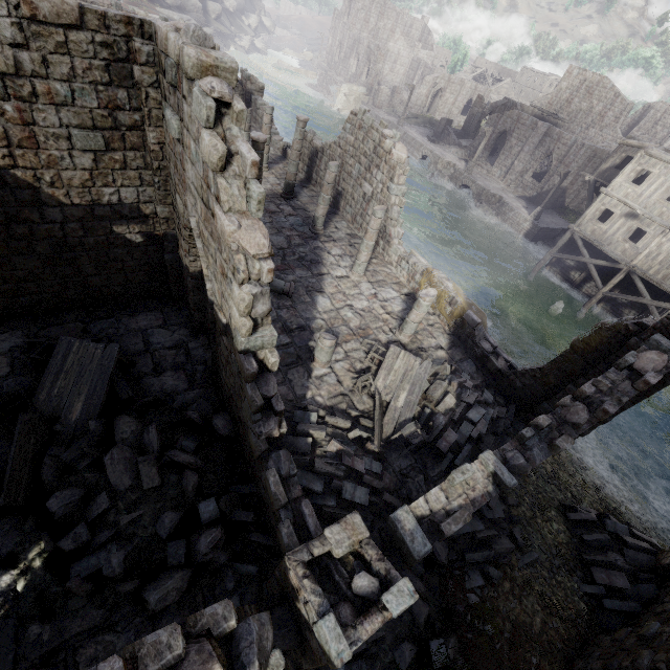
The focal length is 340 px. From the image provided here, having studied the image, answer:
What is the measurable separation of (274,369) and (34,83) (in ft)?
23.0

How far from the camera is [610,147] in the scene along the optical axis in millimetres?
42406

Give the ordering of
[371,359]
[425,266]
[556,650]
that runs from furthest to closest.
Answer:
[425,266], [371,359], [556,650]

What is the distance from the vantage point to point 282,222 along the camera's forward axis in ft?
53.6

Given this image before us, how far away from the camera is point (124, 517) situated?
615 centimetres

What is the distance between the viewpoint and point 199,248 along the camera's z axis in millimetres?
6770

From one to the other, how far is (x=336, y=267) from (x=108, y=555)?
12.2 meters

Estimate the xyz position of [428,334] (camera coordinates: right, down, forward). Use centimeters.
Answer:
(379, -2, 1355)

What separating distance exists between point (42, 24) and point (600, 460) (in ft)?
73.4

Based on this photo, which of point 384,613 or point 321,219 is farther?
point 321,219

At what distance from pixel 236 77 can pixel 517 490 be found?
1327 cm

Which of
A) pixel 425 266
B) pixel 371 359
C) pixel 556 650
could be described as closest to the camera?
pixel 556 650

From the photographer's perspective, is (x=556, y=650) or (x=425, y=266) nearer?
(x=556, y=650)

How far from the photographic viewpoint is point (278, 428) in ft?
22.0

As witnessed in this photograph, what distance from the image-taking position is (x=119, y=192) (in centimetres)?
827

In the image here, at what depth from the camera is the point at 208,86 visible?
5.11 meters

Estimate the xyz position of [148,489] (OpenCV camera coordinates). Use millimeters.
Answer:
(-3606, 2980, 6465)

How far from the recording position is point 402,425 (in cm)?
981

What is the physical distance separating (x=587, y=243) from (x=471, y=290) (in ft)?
36.4

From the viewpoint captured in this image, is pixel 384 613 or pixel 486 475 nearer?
pixel 384 613

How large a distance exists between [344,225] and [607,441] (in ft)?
55.8

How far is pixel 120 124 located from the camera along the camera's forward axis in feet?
24.2

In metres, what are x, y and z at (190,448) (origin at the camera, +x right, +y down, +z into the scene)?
(-3.15, 2.46, 7.27)
